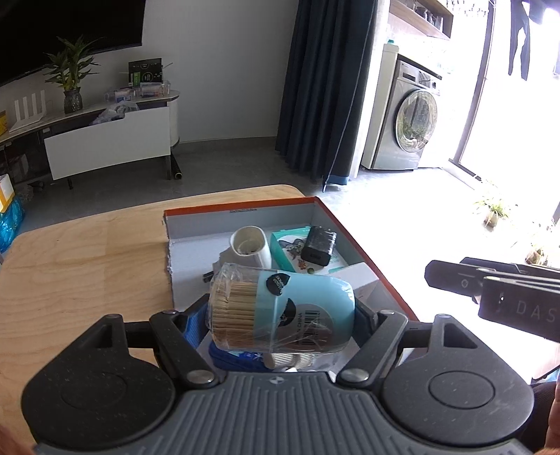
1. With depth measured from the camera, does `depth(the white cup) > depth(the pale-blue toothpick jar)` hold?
yes
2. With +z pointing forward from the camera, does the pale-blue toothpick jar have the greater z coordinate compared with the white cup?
no
